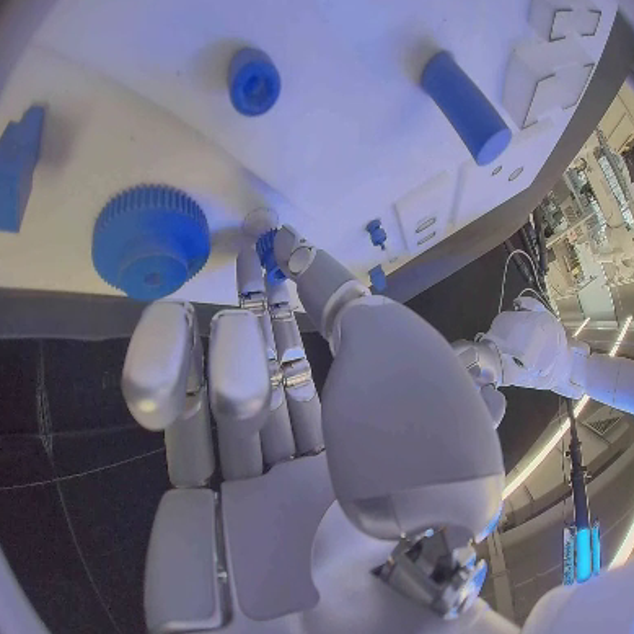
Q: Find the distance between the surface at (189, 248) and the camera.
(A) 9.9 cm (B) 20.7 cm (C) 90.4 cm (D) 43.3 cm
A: (A)
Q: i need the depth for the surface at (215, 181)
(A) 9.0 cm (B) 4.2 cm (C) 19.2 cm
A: (A)
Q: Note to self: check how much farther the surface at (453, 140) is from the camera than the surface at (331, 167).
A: 2.1 cm.
